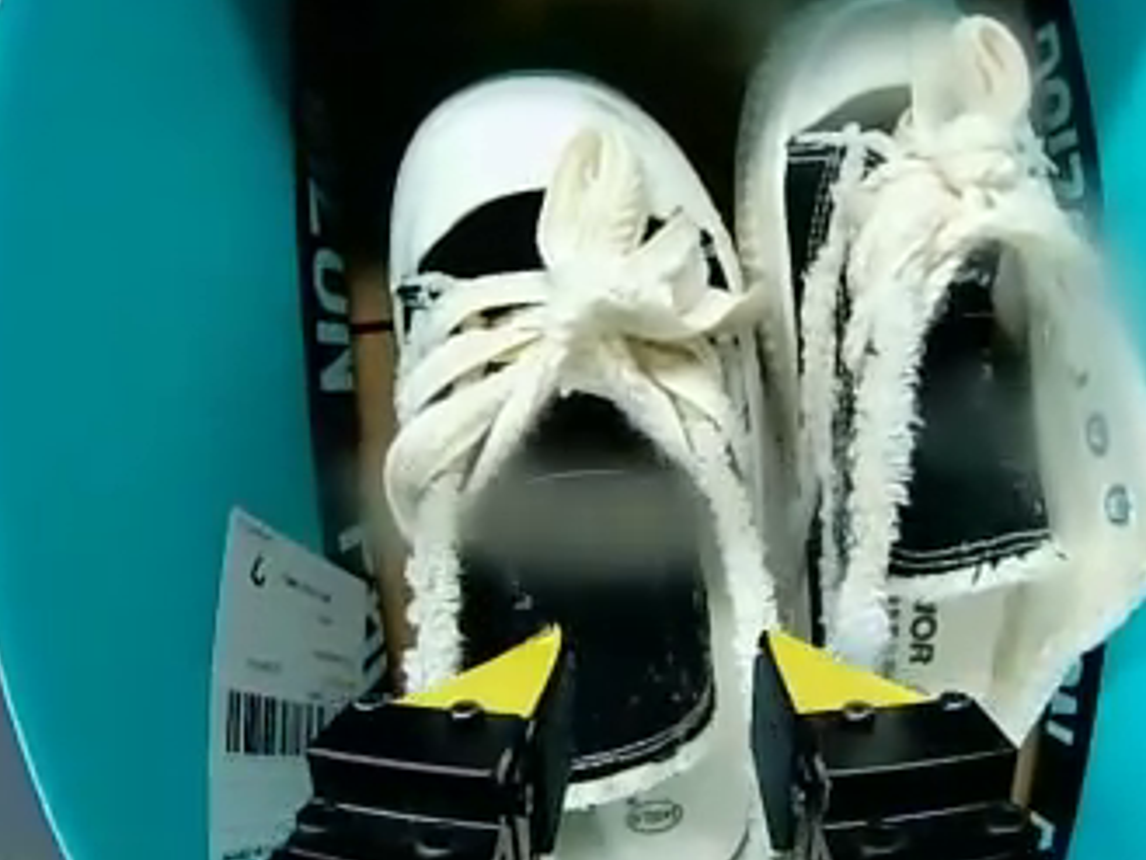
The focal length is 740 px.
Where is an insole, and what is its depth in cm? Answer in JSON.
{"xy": [552, 562], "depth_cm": 13.9}
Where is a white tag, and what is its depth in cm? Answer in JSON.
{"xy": [290, 611], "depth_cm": 15.6}
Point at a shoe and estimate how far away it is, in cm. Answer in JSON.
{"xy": [576, 457], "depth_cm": 14.3}
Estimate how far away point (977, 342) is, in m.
0.167
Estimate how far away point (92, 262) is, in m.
0.097
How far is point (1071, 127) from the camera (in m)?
0.223
